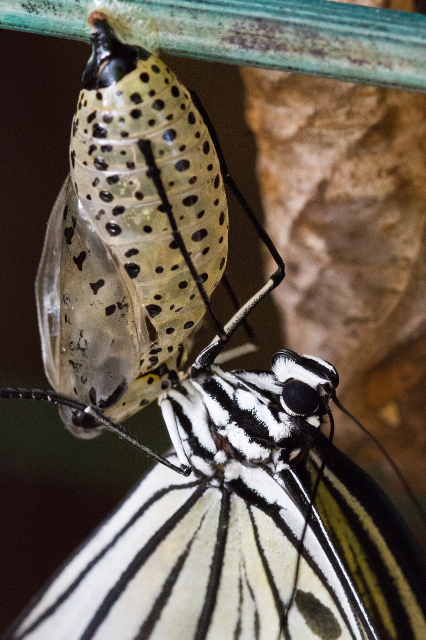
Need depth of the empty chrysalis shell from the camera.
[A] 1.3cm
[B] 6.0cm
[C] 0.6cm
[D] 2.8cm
B
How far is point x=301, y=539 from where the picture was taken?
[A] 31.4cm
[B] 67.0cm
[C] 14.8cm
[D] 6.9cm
D
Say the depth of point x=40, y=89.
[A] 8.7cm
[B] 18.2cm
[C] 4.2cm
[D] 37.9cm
A
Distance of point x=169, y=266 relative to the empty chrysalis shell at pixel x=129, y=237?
0.4cm.
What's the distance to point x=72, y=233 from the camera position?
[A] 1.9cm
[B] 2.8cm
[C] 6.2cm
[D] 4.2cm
C
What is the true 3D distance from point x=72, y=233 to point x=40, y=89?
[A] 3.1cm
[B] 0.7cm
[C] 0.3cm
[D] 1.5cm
A
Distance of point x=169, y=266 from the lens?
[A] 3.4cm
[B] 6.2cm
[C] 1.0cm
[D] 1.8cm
B
